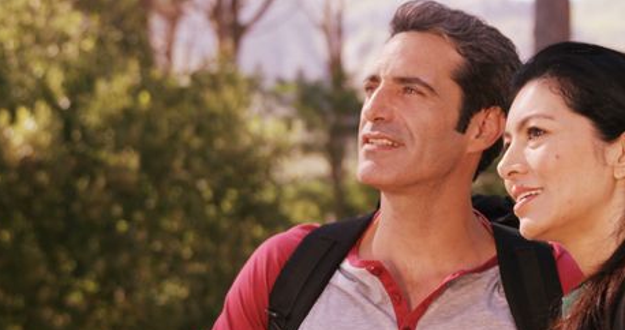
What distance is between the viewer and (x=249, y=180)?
1206cm

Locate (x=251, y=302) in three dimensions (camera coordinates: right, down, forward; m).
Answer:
(-0.16, 0.37, 3.55)

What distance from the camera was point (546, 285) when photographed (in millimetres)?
3442

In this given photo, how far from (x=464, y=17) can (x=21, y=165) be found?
6.51m

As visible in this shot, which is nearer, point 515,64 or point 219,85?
point 515,64

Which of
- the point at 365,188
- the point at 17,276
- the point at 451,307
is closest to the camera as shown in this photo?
the point at 451,307

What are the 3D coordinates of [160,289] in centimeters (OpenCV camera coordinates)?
(-128, 105, 1115)

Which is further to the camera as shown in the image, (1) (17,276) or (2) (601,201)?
(1) (17,276)

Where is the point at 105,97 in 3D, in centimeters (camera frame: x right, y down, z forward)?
(-165, -54, 1060)

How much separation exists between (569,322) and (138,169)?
321 inches

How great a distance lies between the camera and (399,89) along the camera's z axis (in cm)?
374

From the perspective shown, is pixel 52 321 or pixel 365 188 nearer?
pixel 52 321

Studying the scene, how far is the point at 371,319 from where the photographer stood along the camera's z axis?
3.50 m

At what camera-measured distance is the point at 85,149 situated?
10.3m

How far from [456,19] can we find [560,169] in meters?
1.07

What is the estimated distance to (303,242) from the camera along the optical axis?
366 centimetres

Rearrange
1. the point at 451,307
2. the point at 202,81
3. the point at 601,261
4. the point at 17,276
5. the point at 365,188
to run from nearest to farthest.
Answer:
the point at 601,261 → the point at 451,307 → the point at 17,276 → the point at 202,81 → the point at 365,188

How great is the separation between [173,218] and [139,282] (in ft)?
2.79

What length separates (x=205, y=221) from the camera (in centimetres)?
1152

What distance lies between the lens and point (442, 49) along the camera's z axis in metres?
3.78

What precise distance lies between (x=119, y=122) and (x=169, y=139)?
75 cm

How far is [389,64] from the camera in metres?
3.77

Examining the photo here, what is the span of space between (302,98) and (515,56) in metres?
22.6
